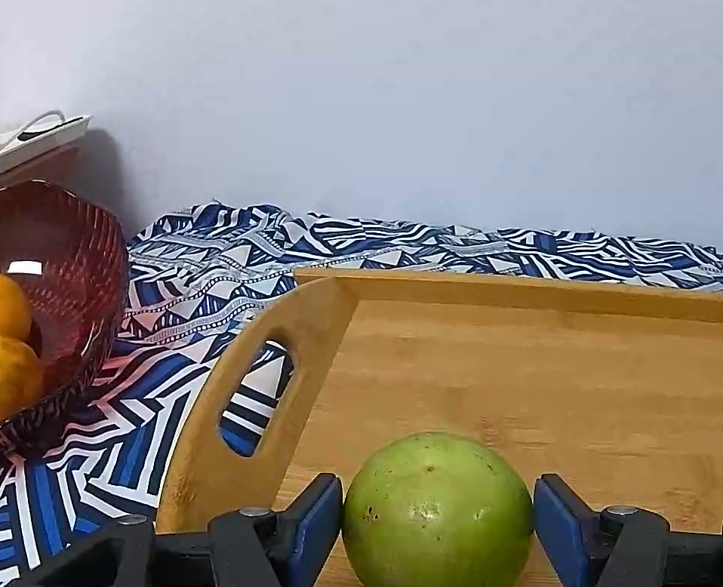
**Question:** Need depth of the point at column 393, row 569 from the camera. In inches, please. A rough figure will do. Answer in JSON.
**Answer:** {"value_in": 5}

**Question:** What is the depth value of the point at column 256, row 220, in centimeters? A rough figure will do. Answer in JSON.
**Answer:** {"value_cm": 58}

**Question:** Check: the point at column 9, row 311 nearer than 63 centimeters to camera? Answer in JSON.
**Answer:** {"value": true}

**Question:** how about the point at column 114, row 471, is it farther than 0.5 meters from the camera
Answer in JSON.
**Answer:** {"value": false}

